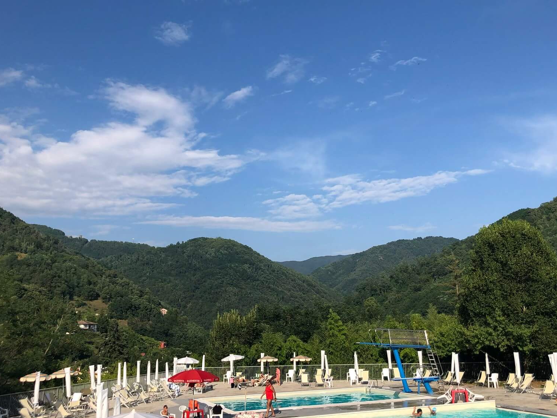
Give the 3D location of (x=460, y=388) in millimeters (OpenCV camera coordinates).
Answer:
(7552, 7456, 19856)

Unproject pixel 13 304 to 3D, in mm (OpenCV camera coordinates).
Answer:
(-15388, 5569, 27754)

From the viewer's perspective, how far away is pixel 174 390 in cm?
2238

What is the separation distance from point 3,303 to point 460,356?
973 inches

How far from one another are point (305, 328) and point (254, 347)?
73.8ft

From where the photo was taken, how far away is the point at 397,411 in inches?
680

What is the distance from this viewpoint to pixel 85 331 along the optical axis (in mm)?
70865

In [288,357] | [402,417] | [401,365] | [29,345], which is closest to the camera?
[402,417]

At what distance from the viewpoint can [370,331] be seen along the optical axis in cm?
3470

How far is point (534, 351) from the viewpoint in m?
23.4

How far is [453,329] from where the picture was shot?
28.1 metres

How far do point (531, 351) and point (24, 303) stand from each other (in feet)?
118

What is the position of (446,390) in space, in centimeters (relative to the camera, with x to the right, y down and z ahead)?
(761, 825, 2174)

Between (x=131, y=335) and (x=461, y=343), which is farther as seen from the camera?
(x=131, y=335)

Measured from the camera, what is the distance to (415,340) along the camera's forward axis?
24.5 m

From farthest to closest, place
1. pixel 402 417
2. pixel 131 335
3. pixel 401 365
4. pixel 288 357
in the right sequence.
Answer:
1. pixel 131 335
2. pixel 288 357
3. pixel 401 365
4. pixel 402 417

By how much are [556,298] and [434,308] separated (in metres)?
36.5

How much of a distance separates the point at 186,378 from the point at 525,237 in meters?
18.1

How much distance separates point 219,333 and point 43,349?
48.6 ft

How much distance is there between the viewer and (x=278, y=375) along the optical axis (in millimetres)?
25655

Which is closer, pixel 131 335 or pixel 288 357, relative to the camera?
pixel 288 357

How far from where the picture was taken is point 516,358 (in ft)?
68.6

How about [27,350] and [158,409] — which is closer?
[158,409]
